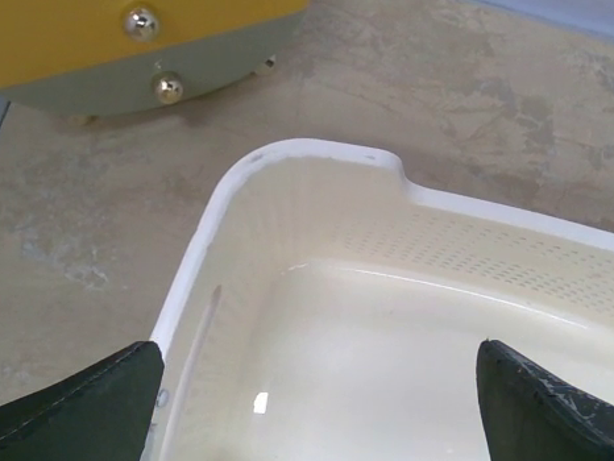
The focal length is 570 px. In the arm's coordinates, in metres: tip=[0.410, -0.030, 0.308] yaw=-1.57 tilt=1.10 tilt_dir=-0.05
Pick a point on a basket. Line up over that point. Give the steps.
Basket: pixel (355, 273)
Where the gripper would land: (300, 387)
Gap right in the picture ≈ 0.041 m
Gap up in the picture ≈ 0.089 m
Picture right, in the arm's axes = (cos(yaw), sin(yaw)) = (cos(-1.57), sin(-1.57)) = (0.001, -1.000)
Picture up, in the arm's axes = (-sin(yaw), cos(yaw)) = (1.000, 0.001)
Move = gap right * picture right + gap up * picture up = 0.041 * (0.001, -1.000) + 0.089 * (1.000, 0.001) = (0.089, -0.041) m
New position = tip + move = (0.410, -0.030) + (0.089, -0.041) = (0.499, -0.071) m
Length of the move = sqrt(0.089^2 + (-0.041)^2) = 0.098 m
Lined up before moving (within 0.02 m)? 0.098 >= 0.02, so no
